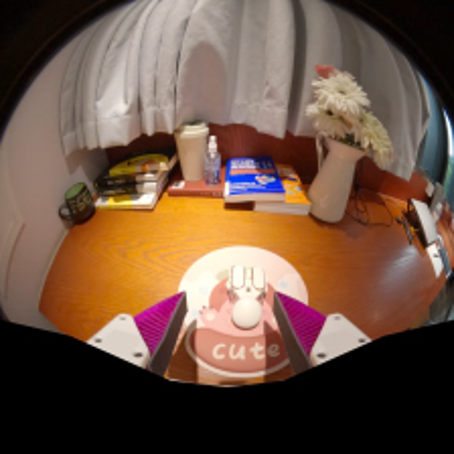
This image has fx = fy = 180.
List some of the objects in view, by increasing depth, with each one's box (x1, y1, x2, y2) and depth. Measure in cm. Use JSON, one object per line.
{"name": "white ball", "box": [231, 298, 261, 328], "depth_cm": 23.9}
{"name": "white flower", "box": [306, 103, 351, 138], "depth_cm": 26.1}
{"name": "white vase", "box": [308, 134, 365, 223], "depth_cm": 38.2}
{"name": "white paper cup", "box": [174, 122, 209, 180], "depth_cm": 39.0}
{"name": "clear spray bottle", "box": [205, 136, 221, 184], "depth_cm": 41.5}
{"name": "orange book", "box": [253, 164, 310, 215], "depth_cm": 41.9}
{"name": "blue book", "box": [225, 156, 286, 203], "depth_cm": 45.3}
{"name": "red book", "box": [168, 166, 225, 199], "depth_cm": 46.9}

